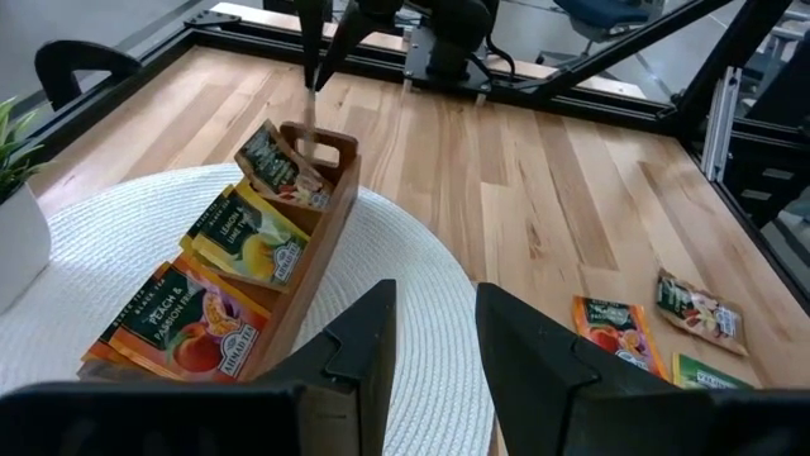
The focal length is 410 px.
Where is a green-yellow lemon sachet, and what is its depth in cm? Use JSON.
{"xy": [248, 240], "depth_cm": 27.7}
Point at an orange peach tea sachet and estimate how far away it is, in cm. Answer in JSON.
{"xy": [611, 323], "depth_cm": 33.5}
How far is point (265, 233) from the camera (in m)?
0.288
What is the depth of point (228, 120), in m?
0.461
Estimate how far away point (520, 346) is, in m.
0.077
